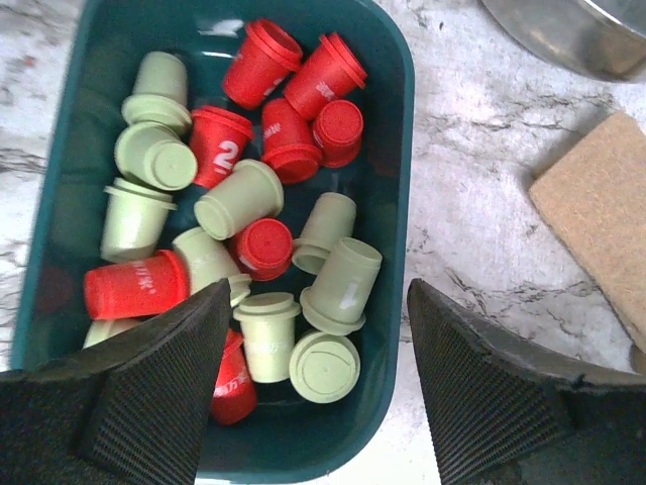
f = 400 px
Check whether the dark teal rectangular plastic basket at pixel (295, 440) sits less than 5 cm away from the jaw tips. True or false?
false
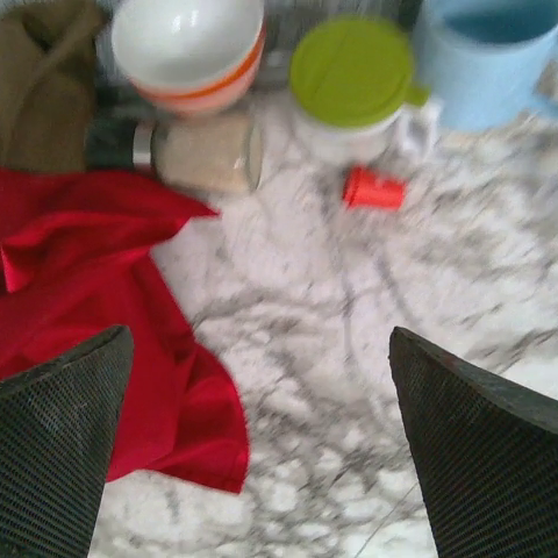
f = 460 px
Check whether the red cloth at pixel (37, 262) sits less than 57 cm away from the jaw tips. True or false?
true
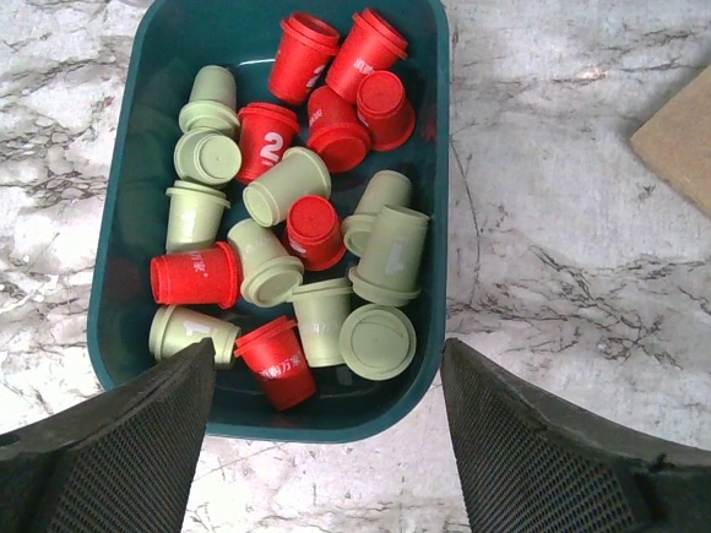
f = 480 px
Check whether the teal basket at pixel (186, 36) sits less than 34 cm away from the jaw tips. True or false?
true
